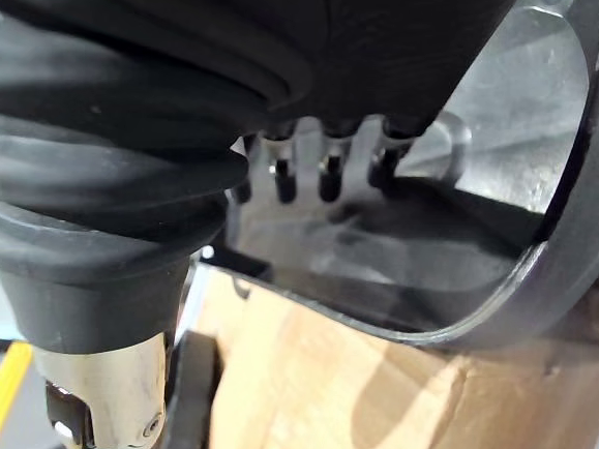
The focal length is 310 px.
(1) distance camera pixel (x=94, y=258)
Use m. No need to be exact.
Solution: From the viewpoint of this photo, pixel (x=94, y=258) is 0.05 m away.
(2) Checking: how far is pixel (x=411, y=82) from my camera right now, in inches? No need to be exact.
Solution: The z-distance from the camera to pixel (x=411, y=82) is 3 in.
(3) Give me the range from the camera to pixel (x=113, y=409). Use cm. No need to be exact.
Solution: Measured from the camera, pixel (x=113, y=409) is 8 cm away.
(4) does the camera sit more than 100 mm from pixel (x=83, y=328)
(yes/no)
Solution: no
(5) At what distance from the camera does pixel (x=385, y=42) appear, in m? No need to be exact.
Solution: Pixel (x=385, y=42) lies at roughly 0.06 m from the camera.
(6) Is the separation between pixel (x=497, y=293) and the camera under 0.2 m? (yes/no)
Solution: yes
